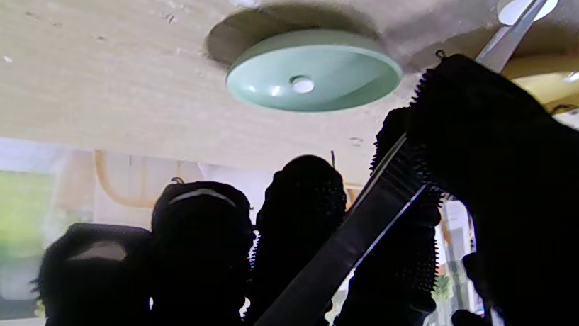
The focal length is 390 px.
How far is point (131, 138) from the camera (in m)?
0.434
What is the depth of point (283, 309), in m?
0.092
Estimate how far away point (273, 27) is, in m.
0.201
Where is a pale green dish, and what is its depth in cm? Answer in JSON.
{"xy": [331, 60], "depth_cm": 23.0}
